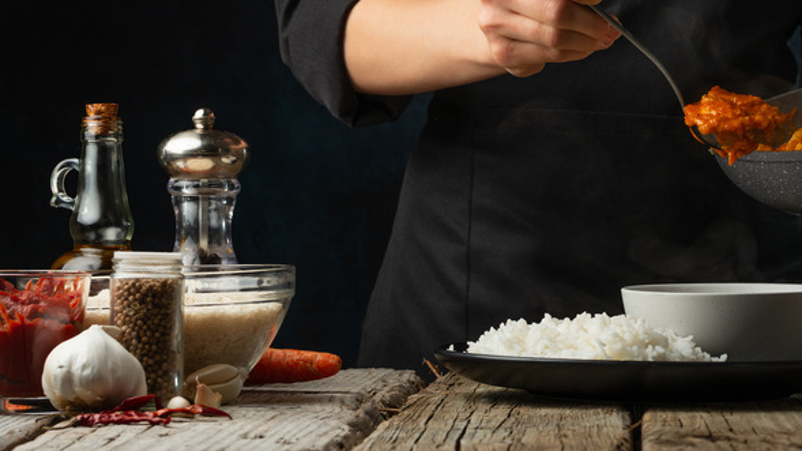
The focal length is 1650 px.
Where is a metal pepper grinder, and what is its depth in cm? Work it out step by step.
Location: (203, 188)
Opposite edges: (202, 108), (204, 263)
Size in pixels = √((204 - 202)² + (263 - 108)²) = 155 px
True size ≈ 11.0 cm
Distance from the camera = focal length · true size / size in pixels = 1650 · 11.0 / 155 = 117.1 cm
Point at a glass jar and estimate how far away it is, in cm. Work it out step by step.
Location: (151, 315)
Opposite edges: (139, 252), (165, 402)
Size in pixels = √((165 - 139)² + (402 - 252)²) = 152 px
True size ≈ 9.5 cm
Distance from the camera = focal length · true size / size in pixels = 1650 · 9.5 / 152 = 103.1 cm
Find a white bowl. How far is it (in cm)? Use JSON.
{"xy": [741, 318], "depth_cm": 103.7}
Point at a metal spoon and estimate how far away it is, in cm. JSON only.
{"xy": [635, 42], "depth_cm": 112.0}
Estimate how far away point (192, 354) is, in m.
1.082
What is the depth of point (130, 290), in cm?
103.4
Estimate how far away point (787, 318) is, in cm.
104.1
